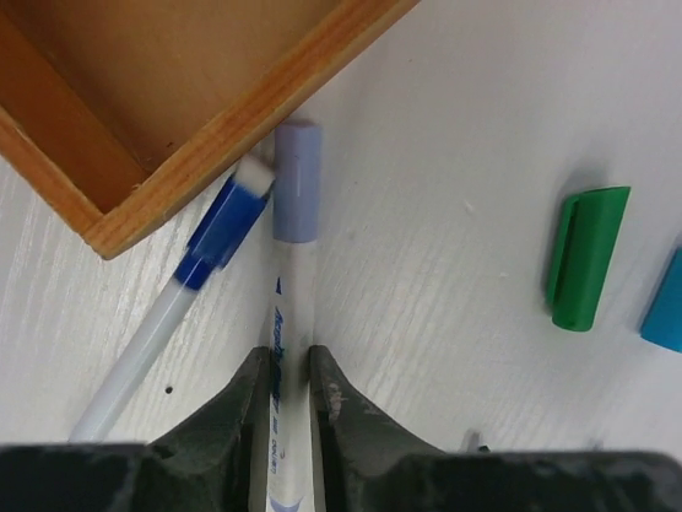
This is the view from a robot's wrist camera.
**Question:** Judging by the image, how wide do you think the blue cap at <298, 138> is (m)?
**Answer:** 0.012 m

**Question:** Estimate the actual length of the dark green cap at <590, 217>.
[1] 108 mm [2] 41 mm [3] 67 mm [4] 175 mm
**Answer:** [2]

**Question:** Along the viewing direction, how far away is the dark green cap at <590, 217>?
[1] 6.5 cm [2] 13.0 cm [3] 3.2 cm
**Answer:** [2]

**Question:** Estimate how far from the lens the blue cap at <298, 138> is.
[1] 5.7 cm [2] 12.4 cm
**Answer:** [2]

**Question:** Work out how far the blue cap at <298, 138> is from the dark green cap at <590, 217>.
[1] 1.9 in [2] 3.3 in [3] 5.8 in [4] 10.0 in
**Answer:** [2]

